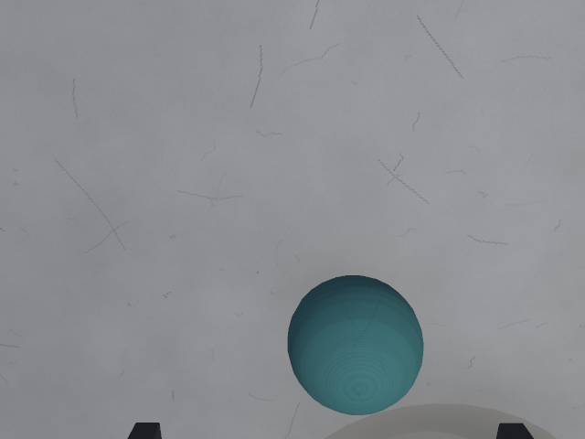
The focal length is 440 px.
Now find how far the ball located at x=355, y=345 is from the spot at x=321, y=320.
1.6 cm
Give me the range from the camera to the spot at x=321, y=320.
16.8 cm
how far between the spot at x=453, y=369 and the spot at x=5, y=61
24.9 cm
